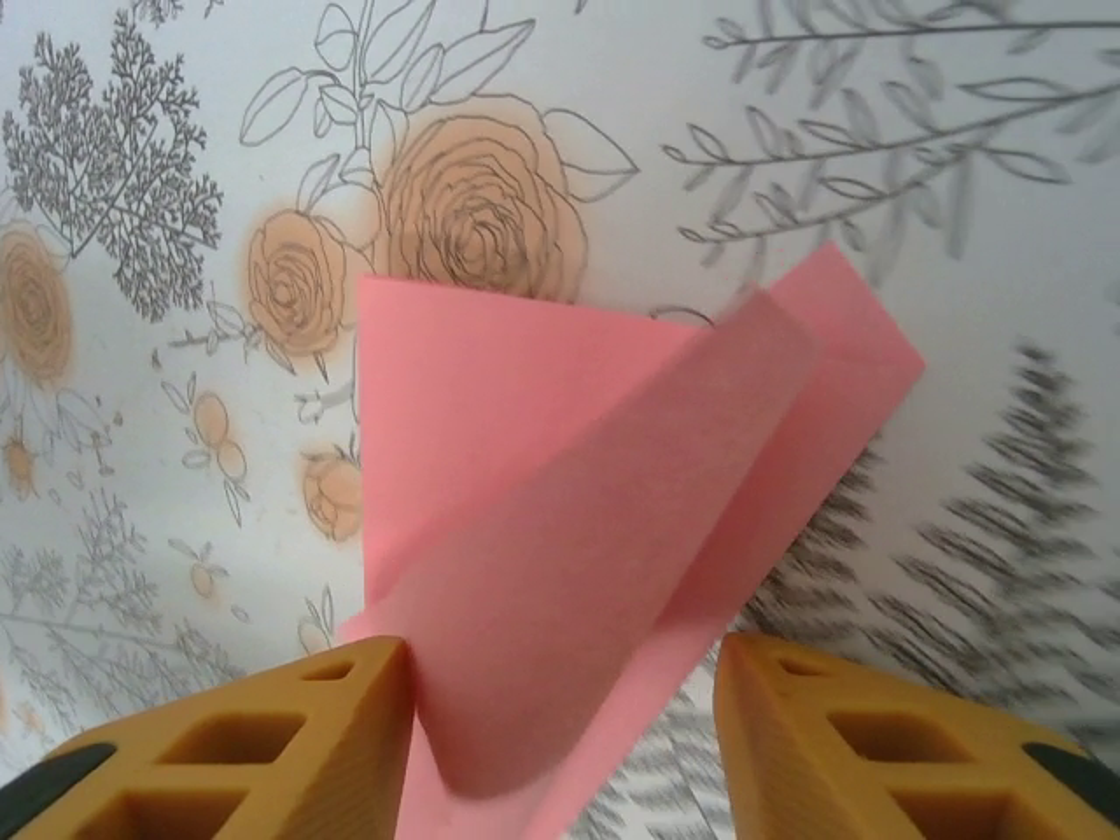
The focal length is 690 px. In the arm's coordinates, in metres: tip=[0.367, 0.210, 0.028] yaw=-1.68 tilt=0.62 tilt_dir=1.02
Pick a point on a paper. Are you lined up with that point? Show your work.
Paper: at (580, 525)
Where the gripper would land if it went straight down: (566, 670)
Offset right in the image ≈ 0.002 m
Offset up in the image ≈ 0.021 m
Image right, in the arm's axes = (cos(yaw), sin(yaw)) = (cos(-1.68), sin(-1.68)) = (-0.109, -0.994)
Image up, in the arm's axes = (-sin(yaw), cos(yaw)) = (0.994, -0.109)
Move = offset right * image right + offset up * image up = 0.002 * (-0.109, -0.994) + 0.021 * (0.994, -0.109) = (0.021, -0.004) m
Goal = tip + move = (0.367, 0.210) + (0.021, -0.004) = (0.388, 0.206) m
Distance to move = sqrt(0.021^2 + (-0.004)^2) = 0.021 m
Lined up (within 0.02 m)? 0.021 >= 0.02, so no
